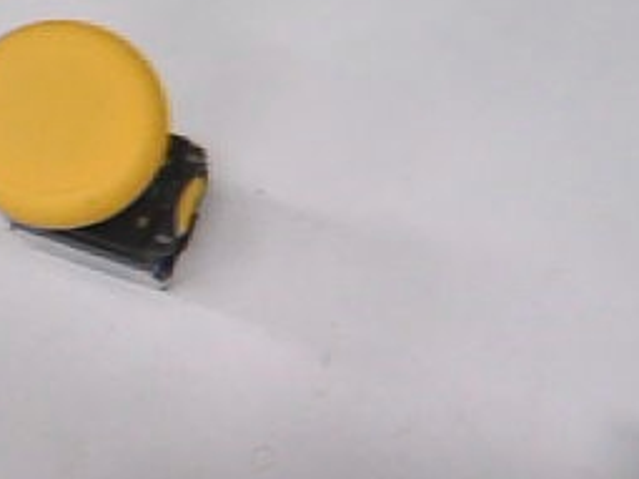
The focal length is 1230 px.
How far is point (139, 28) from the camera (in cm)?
29.7
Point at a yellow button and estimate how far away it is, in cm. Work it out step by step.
Location: (61, 109)
Edge pixels: (60, 21), (60, 226)
Apparent size = 226 − 21 = 205 px
Real size ≈ 3.7 cm
Depth = focal length × real size ÷ apparent size = 1230 × 3.7 ÷ 205 = 22.2 cm
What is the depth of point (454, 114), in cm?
29.2
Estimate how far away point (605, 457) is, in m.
0.272
